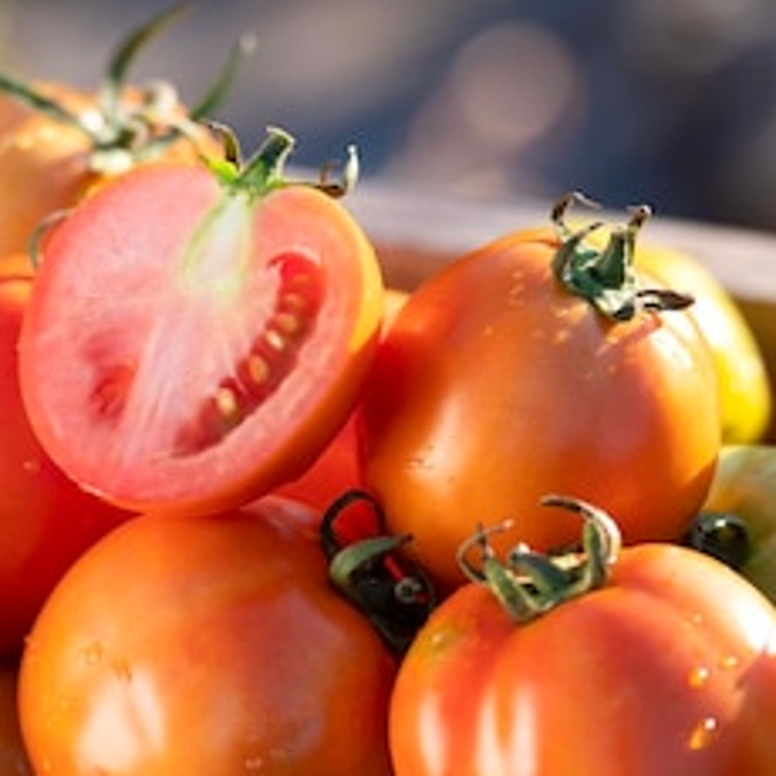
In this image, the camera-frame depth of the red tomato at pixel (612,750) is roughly 0.67 m.
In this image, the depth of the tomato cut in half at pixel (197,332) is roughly 0.71 m.
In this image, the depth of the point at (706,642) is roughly 0.68 m.
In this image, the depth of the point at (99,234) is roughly 0.72 m.
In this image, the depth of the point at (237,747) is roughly 0.70 m.
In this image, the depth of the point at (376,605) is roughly 0.72 m.
